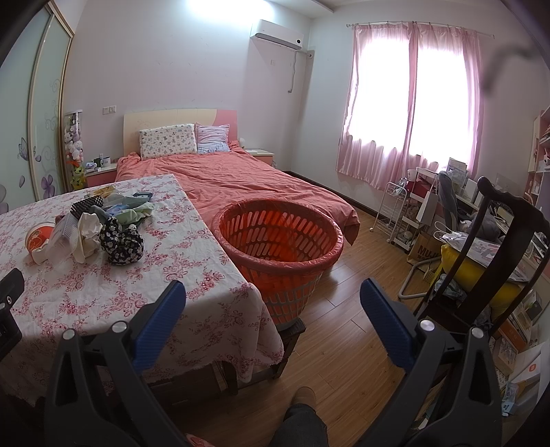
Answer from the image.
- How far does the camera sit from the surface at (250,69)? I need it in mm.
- 2401 mm
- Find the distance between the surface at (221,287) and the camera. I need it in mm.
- 262 mm
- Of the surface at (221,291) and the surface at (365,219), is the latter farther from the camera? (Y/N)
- Y
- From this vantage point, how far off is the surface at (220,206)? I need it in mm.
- 1064 mm
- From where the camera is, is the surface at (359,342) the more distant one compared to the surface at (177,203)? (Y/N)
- Y
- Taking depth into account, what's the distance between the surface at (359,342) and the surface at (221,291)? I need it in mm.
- 1017 mm
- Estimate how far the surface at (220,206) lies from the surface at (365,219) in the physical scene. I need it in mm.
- 1910 mm
